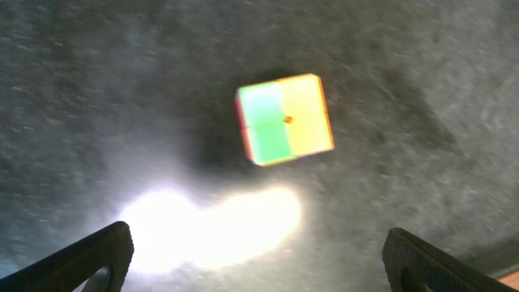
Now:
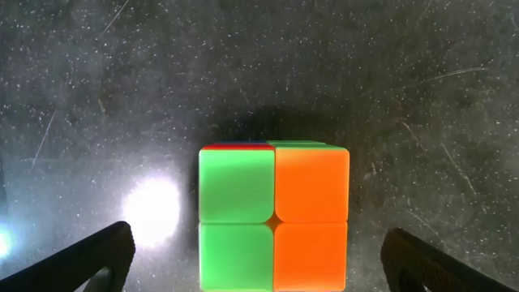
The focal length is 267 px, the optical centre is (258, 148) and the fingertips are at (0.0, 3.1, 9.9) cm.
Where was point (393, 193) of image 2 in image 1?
[348, 109]
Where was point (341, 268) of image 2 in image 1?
[326, 135]
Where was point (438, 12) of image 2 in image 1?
out of view
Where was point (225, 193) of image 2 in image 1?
[257, 108]
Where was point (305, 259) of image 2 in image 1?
[307, 135]
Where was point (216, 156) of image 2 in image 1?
[249, 89]
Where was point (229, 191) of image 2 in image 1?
[259, 107]
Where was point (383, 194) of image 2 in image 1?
[343, 111]
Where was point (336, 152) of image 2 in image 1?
[309, 75]
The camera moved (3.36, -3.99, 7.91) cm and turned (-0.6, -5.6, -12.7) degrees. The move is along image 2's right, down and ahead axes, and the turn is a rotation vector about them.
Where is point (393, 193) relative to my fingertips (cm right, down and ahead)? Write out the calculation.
In image 1: (348, 109)
Lens distortion: small
Corrected for the turn = (348, 109) rotated by (0.6, 5.6, 12.7) degrees = (385, 129)
Disparity in y = 129 - 193 = -64 px
Pixels from centre = 129 - 148 = -19 px
Depth = (focal length × move down - pixels from centre × move ahead) / disparity = (267 × (-3.99) - (-19) × 7.91) / (-64) = (-1065.33 - (-150.29)) / (-64) = -915.04 / (-64) = 14.3 cm
Right of the camera = (x - centre x) × depth / focal length = (393 - 258) × 14.3 / 267 = 7.2 cm
Down from the camera = (y - centre y) × depth / focal length = (193 - 148) × 14.3 / 267 = 2.4 cm
From the fingertips = (right, down, depth) - fingertips = (7.2, 2.4, 14.3) - (0.0, 3.1, 9.9) = (7.2, -0.7, 4.4) cm
Between the fingers? no
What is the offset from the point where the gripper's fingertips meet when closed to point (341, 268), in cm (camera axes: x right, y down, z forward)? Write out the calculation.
In image 1: (326, 135)
Lens distortion: small
Corrected for the turn = (326, 135) rotated by (0.6, 5.6, 12.7) degrees = (356, 150)
Disparity in y = 150 - 268 = -118 px
Pixels from centre = 150 - 148 = 2 px
Depth = (focal length × move down - pixels from centre × move ahead) / disparity = (267 × (-3.99) - 2 × 7.91) / (-118) = (-1065.33 - 15.82) / (-118) = -1081.15 / (-118) = 9.2 cm
Right of the camera = (x - centre x) × depth / focal length = (341 - 258) × 9.2 / 267 = 2.9 cm
Down from the camera = (y - centre y) × depth / focal length = (268 - 148) × 9.2 / 267 = 4.1 cm
From the fingertips = (right, down, depth) - fingertips = (2.9, 4.1, 9.2) - (0.0, 3.1, 9.9) = (2.9, 1.0, -0.7) cm
Between the fingers? maybe
